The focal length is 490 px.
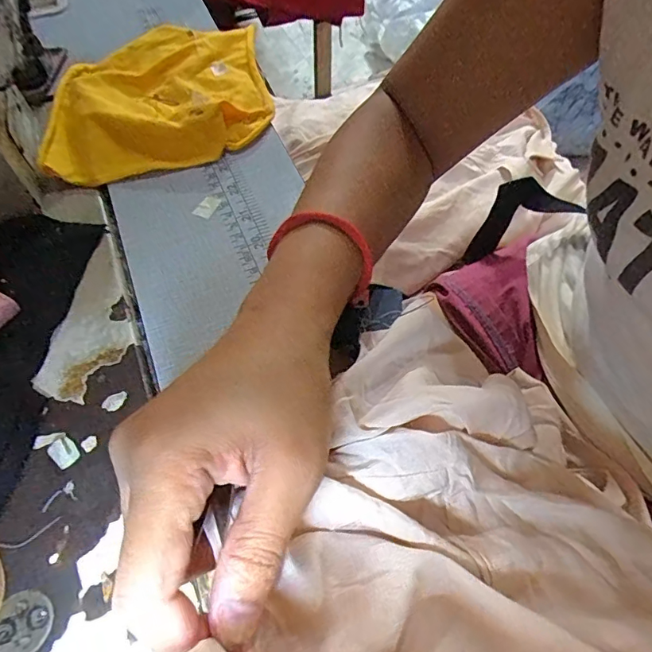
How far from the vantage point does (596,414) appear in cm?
31.8

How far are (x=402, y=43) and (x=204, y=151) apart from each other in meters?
1.314

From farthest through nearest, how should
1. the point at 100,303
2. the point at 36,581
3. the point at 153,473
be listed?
the point at 100,303 → the point at 36,581 → the point at 153,473

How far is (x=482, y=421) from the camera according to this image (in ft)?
0.664

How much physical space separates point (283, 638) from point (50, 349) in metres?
0.190

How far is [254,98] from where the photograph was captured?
0.373 metres

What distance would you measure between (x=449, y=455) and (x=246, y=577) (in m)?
0.091

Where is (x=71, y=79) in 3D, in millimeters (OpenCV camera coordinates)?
(-187, -181, 358)

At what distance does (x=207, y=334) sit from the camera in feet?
0.883

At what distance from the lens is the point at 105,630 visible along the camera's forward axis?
0.642 ft

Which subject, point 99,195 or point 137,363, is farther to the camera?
point 99,195

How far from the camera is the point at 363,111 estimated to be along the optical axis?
31.7 centimetres

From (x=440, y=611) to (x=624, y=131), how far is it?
21.6 centimetres

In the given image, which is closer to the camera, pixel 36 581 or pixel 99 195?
pixel 36 581

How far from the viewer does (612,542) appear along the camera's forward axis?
21.7 cm

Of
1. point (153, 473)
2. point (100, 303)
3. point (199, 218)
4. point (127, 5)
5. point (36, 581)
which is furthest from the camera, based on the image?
point (127, 5)

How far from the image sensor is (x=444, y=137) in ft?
1.010

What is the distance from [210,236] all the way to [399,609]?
0.229 m

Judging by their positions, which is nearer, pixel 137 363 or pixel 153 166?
pixel 137 363

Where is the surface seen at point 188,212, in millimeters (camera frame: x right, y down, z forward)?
(-89, -74, 317)

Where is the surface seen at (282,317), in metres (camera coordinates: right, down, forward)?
(-0.017, -0.003, 0.189)

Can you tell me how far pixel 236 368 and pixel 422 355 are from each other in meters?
0.113

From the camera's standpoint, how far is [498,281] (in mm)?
397
